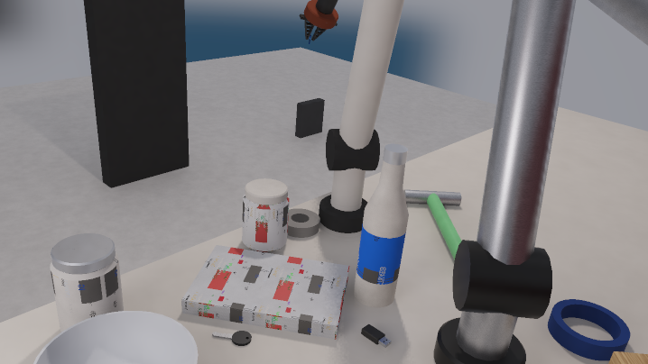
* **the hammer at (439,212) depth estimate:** 101.5 cm
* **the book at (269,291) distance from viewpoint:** 76.1 cm
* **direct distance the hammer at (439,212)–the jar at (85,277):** 62.3 cm
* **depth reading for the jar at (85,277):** 62.1 cm
